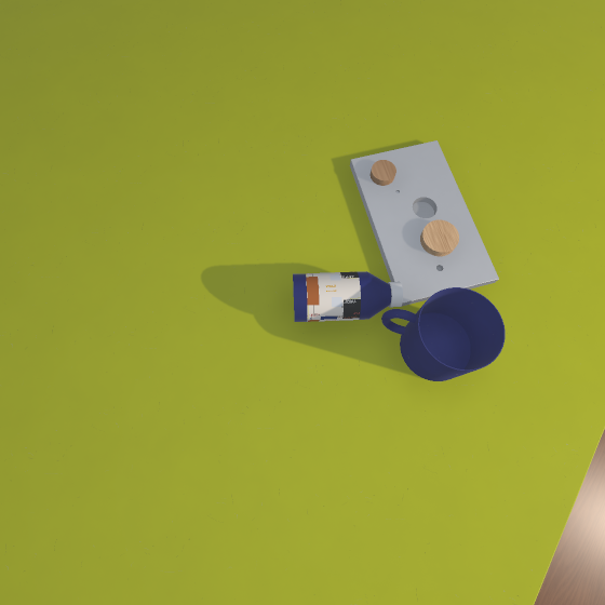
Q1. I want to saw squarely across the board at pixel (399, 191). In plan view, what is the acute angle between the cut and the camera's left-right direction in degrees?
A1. 15 deg

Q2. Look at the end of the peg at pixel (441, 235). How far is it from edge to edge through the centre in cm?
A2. 4.6 centimetres

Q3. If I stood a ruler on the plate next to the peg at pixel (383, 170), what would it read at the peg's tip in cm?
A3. 1.1 centimetres

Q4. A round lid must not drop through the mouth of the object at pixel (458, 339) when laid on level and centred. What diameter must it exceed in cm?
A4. 8.5 centimetres

